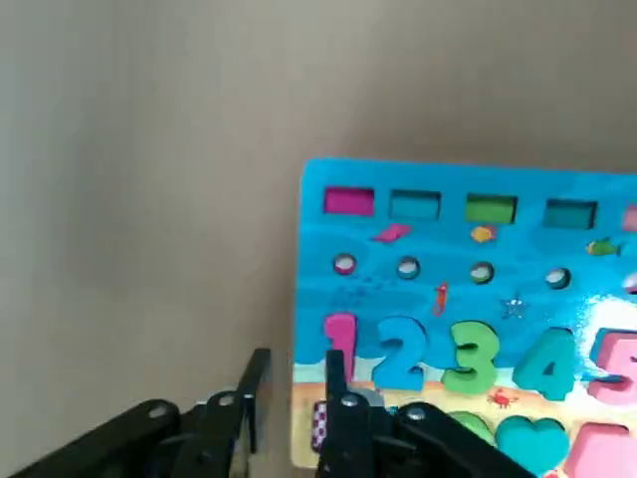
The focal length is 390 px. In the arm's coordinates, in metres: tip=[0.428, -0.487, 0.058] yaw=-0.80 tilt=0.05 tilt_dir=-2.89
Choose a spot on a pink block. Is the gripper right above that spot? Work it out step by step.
Pink block: at (618, 353)
Where the gripper would land: (308, 325)
Error right in the picture ~ 0.156 m
Error up in the picture ~ -0.010 m
Picture right, in the arm's axes = (cos(yaw), sin(yaw)) = (cos(-0.80), sin(-0.80)) = (0.697, -0.717)
Picture up, in the arm's axes = (-sin(yaw), cos(yaw)) = (0.717, 0.697)
Move = error right * picture right + error up * picture up = 0.156 * (0.697, -0.717) + (-0.010) * (0.717, 0.697) = (0.102, -0.119) m
New position = tip + move = (0.428, -0.487) + (0.102, -0.119) = (0.530, -0.606) m
Distance to move = sqrt(0.102**2 + (-0.119)**2) = 0.157 m
Lined up (within 0.02 m)? 0.157 >= 0.02, so no
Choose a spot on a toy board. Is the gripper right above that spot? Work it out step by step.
Toy board: at (472, 289)
Where the gripper would land: (308, 325)
Error right in the picture ~ 0.082 m
Error up in the picture ~ 0.020 m
Picture right, in the arm's axes = (cos(yaw), sin(yaw)) = (cos(-0.80), sin(-0.80)) = (0.697, -0.717)
Picture up, in the arm's axes = (-sin(yaw), cos(yaw)) = (0.717, 0.697)
Move = error right * picture right + error up * picture up = 0.082 * (0.697, -0.717) + 0.020 * (0.717, 0.697) = (0.071, -0.045) m
New position = tip + move = (0.428, -0.487) + (0.071, -0.045) = (0.499, -0.532) m
Distance to move = sqrt(0.071**2 + (-0.045)**2) = 0.084 m
Lined up (within 0.02 m)? 0.084 >= 0.02, so no
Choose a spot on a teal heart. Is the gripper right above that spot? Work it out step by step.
Teal heart: at (538, 445)
Where the gripper would land: (308, 325)
Error right in the picture ~ 0.122 m
Error up in the picture ~ -0.064 m
Picture right, in the arm's axes = (cos(yaw), sin(yaw)) = (cos(-0.80), sin(-0.80)) = (0.697, -0.717)
Picture up, in the arm's axes = (-sin(yaw), cos(yaw)) = (0.717, 0.697)
Move = error right * picture right + error up * picture up = 0.122 * (0.697, -0.717) + (-0.064) * (0.717, 0.697) = (0.039, -0.132) m
New position = tip + move = (0.428, -0.487) + (0.039, -0.132) = (0.467, -0.619) m
Distance to move = sqrt(0.039**2 + (-0.132)**2) = 0.138 m
Lined up (within 0.02 m)? 0.138 >= 0.02, so no
